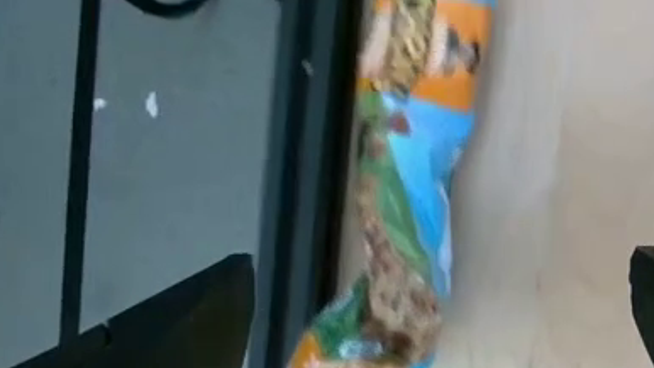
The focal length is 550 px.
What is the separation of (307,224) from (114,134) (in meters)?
1.34

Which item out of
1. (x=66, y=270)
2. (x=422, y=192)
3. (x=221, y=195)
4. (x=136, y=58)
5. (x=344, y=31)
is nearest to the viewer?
(x=422, y=192)

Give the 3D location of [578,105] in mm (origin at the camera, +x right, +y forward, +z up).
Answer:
(69, 144, 21)

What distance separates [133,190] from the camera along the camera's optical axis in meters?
1.38

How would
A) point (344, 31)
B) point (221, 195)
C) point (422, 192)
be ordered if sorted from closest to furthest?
point (422, 192)
point (344, 31)
point (221, 195)

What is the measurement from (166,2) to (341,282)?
47.12 inches

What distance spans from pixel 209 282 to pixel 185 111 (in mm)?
1254

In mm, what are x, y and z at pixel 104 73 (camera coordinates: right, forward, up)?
(-544, 1411, 273)

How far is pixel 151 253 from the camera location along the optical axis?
53.40 inches

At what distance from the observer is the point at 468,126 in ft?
0.49

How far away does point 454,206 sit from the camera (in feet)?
0.53

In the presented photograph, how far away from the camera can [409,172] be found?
0.466 ft

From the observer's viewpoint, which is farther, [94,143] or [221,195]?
[94,143]

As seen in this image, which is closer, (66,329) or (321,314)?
(321,314)

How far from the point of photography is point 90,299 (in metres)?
1.46

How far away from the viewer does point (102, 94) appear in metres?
1.42

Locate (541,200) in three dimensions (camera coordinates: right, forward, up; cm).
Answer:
(6.0, 14.9, -0.5)

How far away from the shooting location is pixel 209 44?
4.126 ft

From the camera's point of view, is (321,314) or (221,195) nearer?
(321,314)

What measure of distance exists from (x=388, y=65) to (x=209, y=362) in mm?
93

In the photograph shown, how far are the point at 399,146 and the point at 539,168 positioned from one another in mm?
42

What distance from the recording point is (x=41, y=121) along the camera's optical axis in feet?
4.99

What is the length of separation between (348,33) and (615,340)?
0.381 ft
